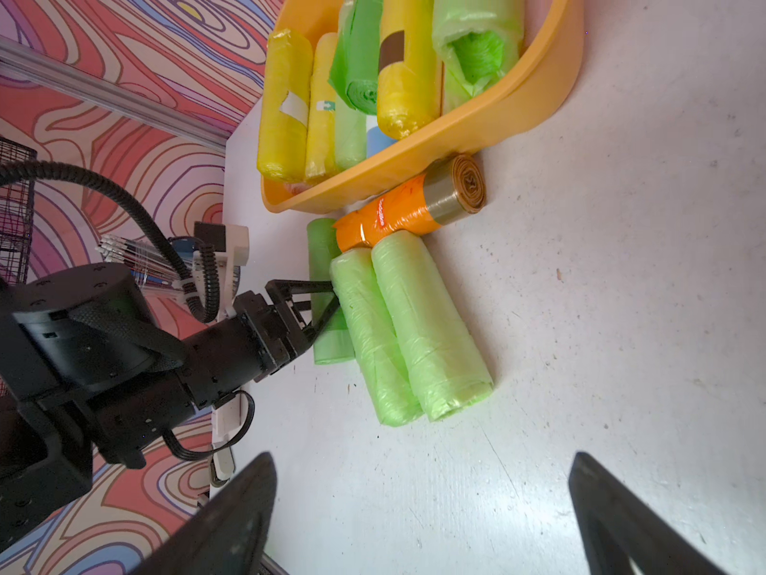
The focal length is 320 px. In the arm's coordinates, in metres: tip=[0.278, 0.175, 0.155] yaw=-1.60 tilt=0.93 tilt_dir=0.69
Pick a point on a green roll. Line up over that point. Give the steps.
Green roll: at (448, 372)
Spot straight below the gripper: (577, 409)
Gap right in the picture ≈ -0.069 m
Gap up in the picture ≈ 0.020 m
Picture right, in the arm's axes = (cos(yaw), sin(yaw)) = (cos(-1.60), sin(-1.60)) = (-0.029, -1.000)
Picture up, in the arm's axes = (-sin(yaw), cos(yaw)) = (1.000, -0.029)
Move = gap right * picture right + gap up * picture up = -0.069 * (-0.029, -1.000) + 0.020 * (1.000, -0.029) = (0.022, 0.068) m
Target = tip + move = (0.278, 0.175) + (0.022, 0.068) = (0.300, 0.243) m
Length of the move = sqrt(0.022^2 + 0.068^2) = 0.071 m
Lined up to begin with (within 0.02 m)? 0.071 >= 0.02, so no
